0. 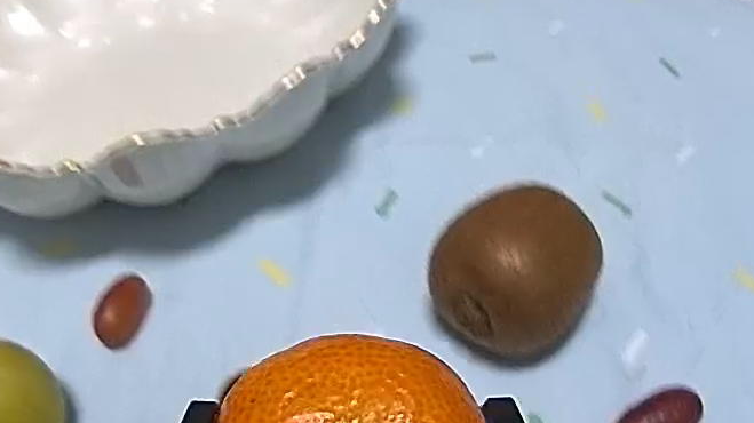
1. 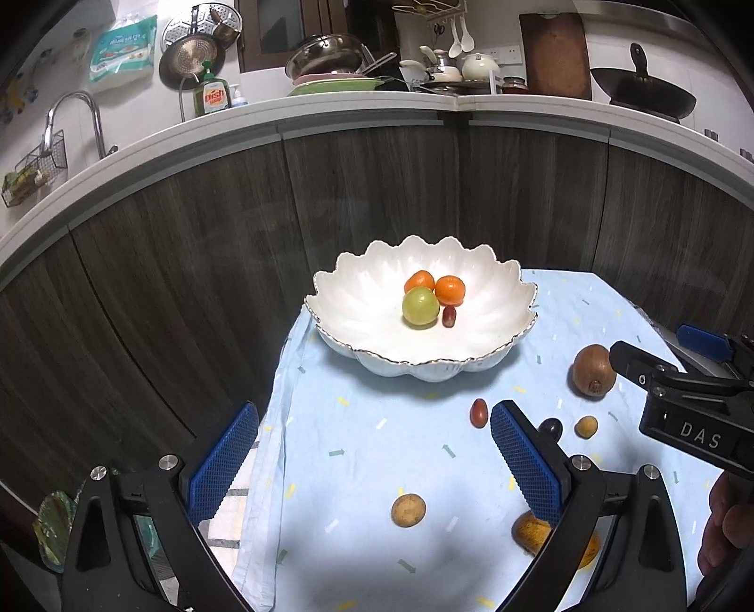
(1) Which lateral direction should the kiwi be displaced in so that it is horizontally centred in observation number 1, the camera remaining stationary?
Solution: left
